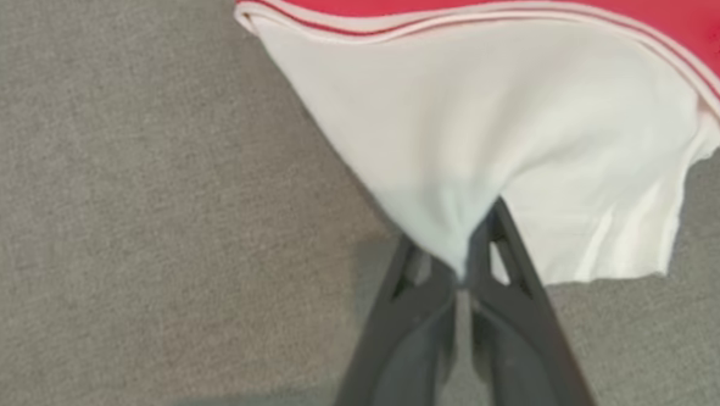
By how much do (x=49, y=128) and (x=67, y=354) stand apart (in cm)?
8.9

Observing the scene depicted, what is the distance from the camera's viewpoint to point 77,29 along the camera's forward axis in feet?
0.89

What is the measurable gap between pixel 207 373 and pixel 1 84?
14.7 cm

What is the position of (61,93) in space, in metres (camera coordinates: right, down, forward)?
(-0.119, -0.045, 0.265)

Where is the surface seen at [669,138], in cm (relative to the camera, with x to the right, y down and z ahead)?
(8.2, -1.7, 14.5)

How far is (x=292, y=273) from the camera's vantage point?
24.1 centimetres

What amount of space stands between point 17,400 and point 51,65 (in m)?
0.13

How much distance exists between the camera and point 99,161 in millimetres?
257

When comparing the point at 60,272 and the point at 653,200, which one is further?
the point at 60,272

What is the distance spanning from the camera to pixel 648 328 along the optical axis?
22.7cm

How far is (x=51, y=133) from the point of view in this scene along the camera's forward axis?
26.2cm

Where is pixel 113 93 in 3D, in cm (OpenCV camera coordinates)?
(-9.8, -4.5, 26.3)

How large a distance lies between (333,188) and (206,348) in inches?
2.96

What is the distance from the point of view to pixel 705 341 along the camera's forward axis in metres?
0.23

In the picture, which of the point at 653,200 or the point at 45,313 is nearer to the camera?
the point at 653,200

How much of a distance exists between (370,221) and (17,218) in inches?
5.32

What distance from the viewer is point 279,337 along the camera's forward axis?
0.24 m

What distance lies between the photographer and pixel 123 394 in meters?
0.24

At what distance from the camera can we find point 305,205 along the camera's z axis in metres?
0.25

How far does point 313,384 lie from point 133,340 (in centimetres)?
6.8
